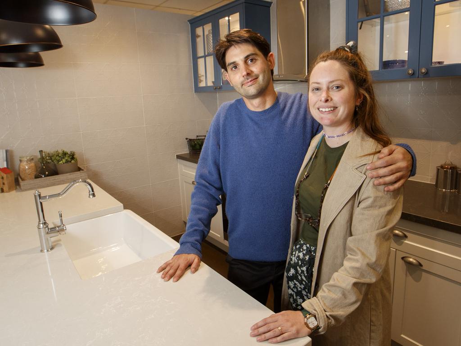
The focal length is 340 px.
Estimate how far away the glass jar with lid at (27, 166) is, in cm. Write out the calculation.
Opposite edges: (27, 156), (27, 180)
True size ≈ 18.4 cm
Apparent size = 180 − 156 = 24 px
Distance from the camera = focal length × true size / apparent size = 340 × 18.4 / 24 = 260.7 cm
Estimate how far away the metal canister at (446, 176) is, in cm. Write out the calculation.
Opposite edges: (447, 161), (447, 191)
True size ≈ 17.5 cm
Apparent size = 191 − 161 = 30 px
Distance from the camera = focal length × true size / apparent size = 340 × 17.5 / 30 = 198.3 cm
